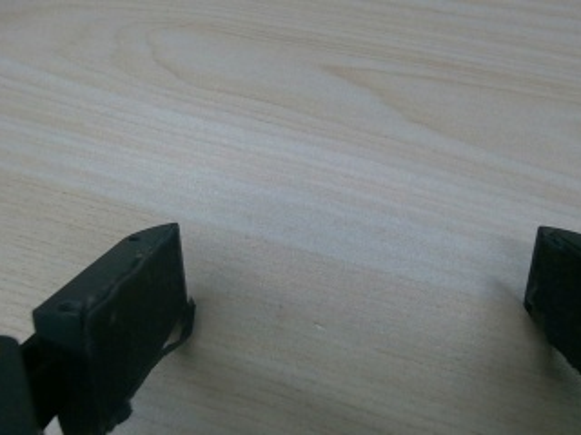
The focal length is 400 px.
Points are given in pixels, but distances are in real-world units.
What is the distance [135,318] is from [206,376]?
3.3cm

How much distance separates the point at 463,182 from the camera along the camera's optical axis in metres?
0.114

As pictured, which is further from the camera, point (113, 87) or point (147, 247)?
point (113, 87)

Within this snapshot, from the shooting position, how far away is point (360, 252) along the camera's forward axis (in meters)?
0.107

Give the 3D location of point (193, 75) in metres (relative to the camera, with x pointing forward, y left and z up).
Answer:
(0.141, 0.034, 0.050)

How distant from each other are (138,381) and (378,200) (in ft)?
0.247

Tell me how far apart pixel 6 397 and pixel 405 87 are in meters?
0.129

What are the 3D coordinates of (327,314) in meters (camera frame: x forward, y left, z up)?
(0.100, -0.010, -0.025)

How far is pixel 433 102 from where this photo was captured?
0.129 metres

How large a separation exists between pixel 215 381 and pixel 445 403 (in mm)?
54

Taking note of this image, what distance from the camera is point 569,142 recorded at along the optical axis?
11.8cm

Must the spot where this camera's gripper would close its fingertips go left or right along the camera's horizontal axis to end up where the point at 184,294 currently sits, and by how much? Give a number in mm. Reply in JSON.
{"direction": "left", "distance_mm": 41}

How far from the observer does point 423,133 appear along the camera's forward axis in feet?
0.404

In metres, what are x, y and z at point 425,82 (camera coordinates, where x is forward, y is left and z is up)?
(0.133, -0.047, 0.047)

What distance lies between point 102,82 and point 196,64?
3.3 centimetres

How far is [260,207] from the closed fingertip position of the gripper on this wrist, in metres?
0.027

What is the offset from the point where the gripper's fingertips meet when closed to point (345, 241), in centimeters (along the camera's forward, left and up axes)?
(-0.3, 0.2, 0.0)

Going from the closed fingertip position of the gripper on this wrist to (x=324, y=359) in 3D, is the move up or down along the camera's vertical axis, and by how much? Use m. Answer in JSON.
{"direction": "down", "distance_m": 0.028}

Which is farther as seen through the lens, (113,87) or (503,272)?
(113,87)

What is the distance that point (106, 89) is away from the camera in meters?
0.141

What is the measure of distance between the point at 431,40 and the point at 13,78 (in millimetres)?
151

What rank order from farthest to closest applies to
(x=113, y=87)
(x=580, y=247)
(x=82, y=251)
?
(x=113, y=87)
(x=82, y=251)
(x=580, y=247)

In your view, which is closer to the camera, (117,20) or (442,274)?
(442,274)

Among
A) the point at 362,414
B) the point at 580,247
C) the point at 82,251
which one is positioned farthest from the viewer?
the point at 82,251

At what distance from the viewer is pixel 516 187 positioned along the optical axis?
0.368 ft

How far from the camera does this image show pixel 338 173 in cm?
11.8

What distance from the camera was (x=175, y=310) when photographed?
8.5 cm
